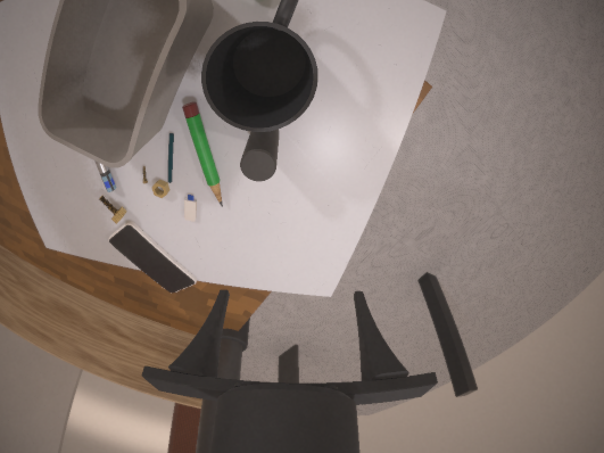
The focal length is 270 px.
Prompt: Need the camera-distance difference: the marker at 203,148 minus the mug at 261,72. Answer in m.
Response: 0.037 m

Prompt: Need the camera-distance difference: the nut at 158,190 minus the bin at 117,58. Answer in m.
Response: 0.108 m

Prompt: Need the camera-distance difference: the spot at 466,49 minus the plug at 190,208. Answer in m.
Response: 0.452 m

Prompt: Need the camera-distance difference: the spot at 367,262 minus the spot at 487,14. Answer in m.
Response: 0.849 m

